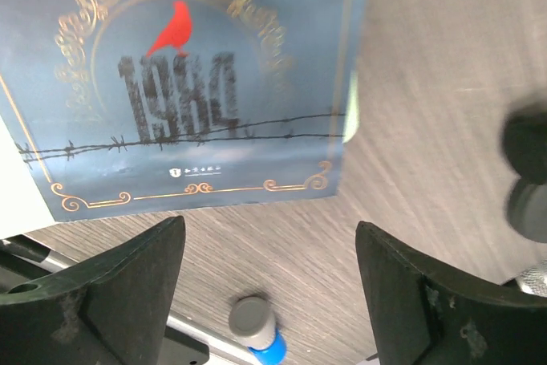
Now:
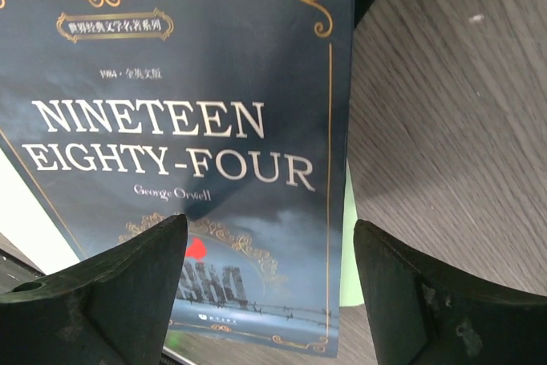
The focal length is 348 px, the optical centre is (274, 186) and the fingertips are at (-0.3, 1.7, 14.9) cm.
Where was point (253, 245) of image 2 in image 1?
[256, 1]
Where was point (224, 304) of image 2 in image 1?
[207, 136]
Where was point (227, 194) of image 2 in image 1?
out of view
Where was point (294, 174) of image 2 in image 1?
out of view
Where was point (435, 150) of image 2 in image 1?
out of view
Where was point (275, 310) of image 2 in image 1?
[272, 127]
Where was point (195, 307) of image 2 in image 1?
[166, 155]
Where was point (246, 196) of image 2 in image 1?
out of view
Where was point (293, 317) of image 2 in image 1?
[292, 135]
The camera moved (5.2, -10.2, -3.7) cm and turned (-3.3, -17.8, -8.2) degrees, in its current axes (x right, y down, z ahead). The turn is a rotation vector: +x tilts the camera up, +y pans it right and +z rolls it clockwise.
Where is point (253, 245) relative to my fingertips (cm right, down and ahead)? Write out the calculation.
In image 1: (256, 1)
Lens distortion: small
Corrected for the turn = (256, 1) rotated by (3.3, 17.8, 8.2) degrees = (398, -28)
Shift in y = -28 - 245 = -273 px
Pixels from centre = -28 - 186 = -214 px
Depth = (focal length * move down - pixels from centre * move ahead) / shift = (348 * (-10.2) - (-214) * (-3.7)) / (-273) = (-3549.6 - 791.8) / (-273) = -4341.4 / (-273) = 15.9 cm
Right of the camera = (x - centre x) * depth / focal length = (253 - 274) * 15.9 / 348 = -1.0 cm
Down from the camera = (y - centre y) * depth / focal length = (245 - 186) * 15.9 / 348 = 2.7 cm
From the fingertips = (right, down, depth) - fingertips = (-1.0, 2.7, 15.9) - (-0.3, 1.7, 14.9) = (-0.7, 1.0, 1.0) cm
Between the fingers? maybe
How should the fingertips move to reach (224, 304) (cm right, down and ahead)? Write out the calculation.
In image 1: (207, 136)
Lens distortion: small
Corrected for the turn = (207, 136) rotated by (3.3, 17.8, 8.2) degrees = (325, 114)
Shift in y = 114 - 304 = -190 px
Pixels from centre = 114 - 186 = -72 px
Depth = (focal length * move down - pixels from centre * move ahead) / shift = (348 * (-10.2) - (-72) * (-3.7)) / (-190) = (-3549.6 - 266.4) / (-190) = -3816 / (-190) = 20.1 cm
Right of the camera = (x - centre x) * depth / focal length = (224 - 274) * 20.1 / 348 = -2.9 cm
Down from the camera = (y - centre y) * depth / focal length = (304 - 186) * 20.1 / 348 = 6.8 cm
From the fingertips = (right, down, depth) - fingertips = (-2.9, 6.8, 20.1) - (-0.3, 1.7, 14.9) = (-2.6, 5.1, 5.2) cm
Between the fingers? no
